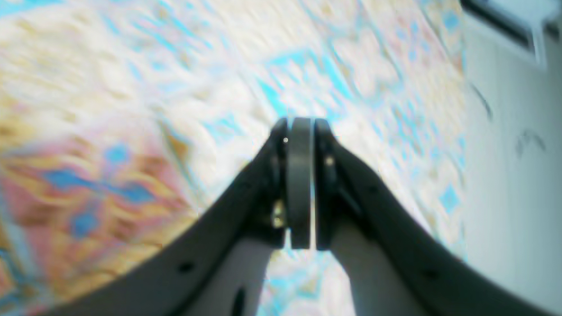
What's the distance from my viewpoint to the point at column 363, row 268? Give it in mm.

75 millimeters

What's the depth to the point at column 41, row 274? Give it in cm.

18.9 centimeters

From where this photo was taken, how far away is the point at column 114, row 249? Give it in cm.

20.4 centimeters

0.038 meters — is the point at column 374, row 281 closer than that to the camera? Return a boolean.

false

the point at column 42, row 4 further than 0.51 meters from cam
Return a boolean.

false

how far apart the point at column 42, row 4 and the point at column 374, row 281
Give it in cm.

28.4 centimeters

